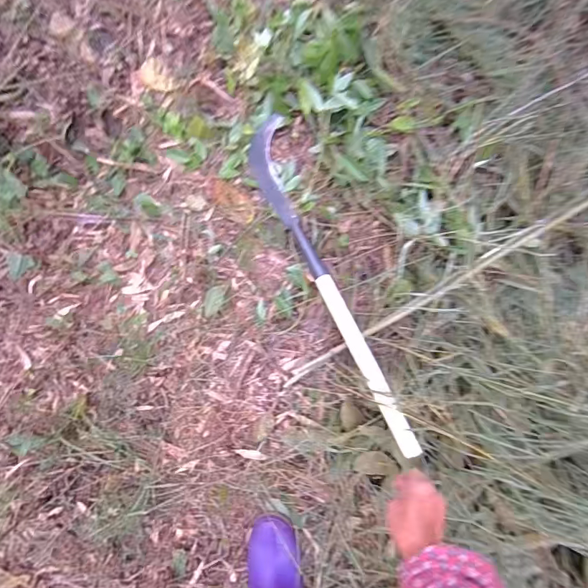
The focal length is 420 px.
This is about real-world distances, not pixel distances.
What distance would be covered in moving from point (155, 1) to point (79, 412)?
33.11 inches

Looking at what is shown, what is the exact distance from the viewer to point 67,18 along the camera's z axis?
34.21 inches

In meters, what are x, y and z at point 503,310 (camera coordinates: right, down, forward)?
(0.370, 0.029, 0.737)

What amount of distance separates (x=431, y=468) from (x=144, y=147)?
81.6 centimetres

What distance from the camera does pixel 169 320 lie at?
81.1 cm

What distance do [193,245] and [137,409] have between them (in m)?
0.334

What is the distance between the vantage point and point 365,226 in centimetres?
82.0

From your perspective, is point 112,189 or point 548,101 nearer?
point 548,101

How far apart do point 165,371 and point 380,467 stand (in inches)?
17.19

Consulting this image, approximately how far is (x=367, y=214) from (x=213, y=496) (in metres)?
0.623

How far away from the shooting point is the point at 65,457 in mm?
777

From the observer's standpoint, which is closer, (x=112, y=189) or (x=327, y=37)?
(x=327, y=37)

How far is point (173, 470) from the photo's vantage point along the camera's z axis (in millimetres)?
799

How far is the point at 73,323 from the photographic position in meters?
0.792

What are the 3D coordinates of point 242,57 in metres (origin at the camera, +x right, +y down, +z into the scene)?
(-0.104, -0.472, 0.832)

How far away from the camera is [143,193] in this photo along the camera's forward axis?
83.8 cm

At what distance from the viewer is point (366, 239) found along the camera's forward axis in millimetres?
814

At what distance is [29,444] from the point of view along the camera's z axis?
2.459ft

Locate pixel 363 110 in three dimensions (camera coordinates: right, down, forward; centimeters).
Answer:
(13.2, -35.0, 79.5)

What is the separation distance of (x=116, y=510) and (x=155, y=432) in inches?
6.24

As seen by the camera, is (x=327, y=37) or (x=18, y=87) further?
(x=18, y=87)
